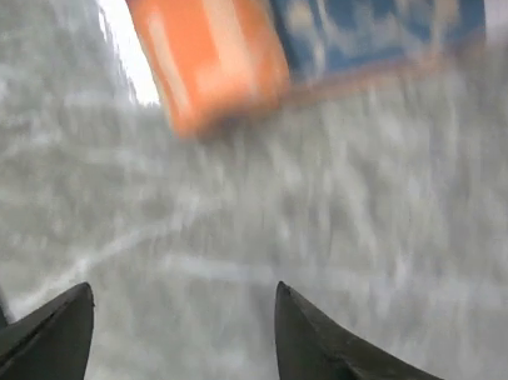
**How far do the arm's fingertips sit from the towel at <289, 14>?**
5.9 in

